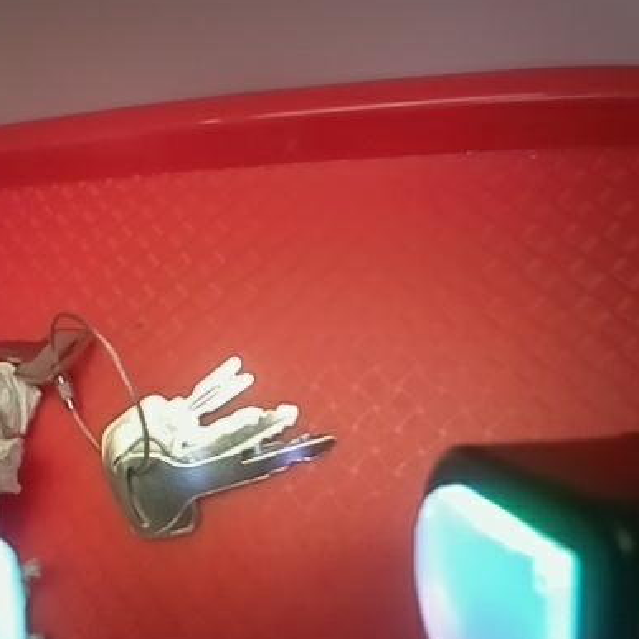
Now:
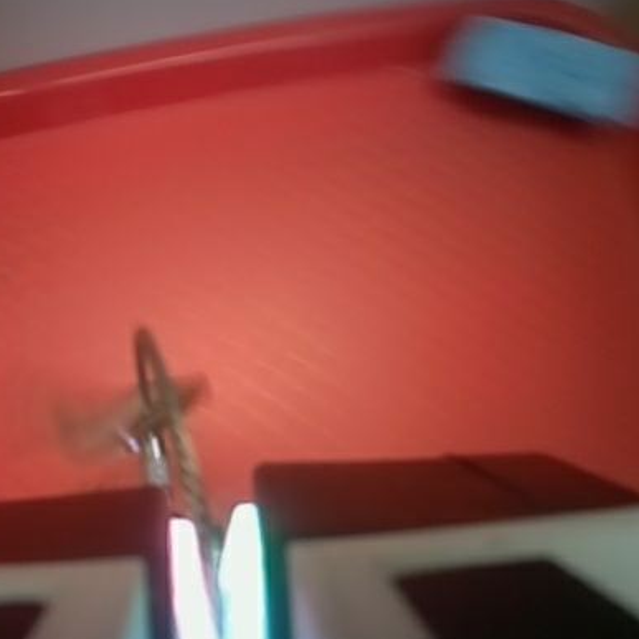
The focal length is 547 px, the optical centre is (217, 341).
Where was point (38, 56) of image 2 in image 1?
[220, 90]
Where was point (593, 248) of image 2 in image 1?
out of view
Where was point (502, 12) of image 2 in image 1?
out of view
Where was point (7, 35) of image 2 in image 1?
[188, 63]
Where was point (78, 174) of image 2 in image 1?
[239, 225]
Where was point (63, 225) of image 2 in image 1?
[211, 281]
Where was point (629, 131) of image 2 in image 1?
out of view
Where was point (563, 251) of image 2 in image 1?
out of view
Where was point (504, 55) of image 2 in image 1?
out of view
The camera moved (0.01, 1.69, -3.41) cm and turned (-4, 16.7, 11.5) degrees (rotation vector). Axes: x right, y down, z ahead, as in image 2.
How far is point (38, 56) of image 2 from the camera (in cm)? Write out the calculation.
In image 1: (220, 90)
Lens distortion: too large to triangulate
Depth by eye ≈ 19.1 cm
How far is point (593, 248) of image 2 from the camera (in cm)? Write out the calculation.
In image 1: out of view, so can't triangulate
Depth by eye ≈ 19.1 cm
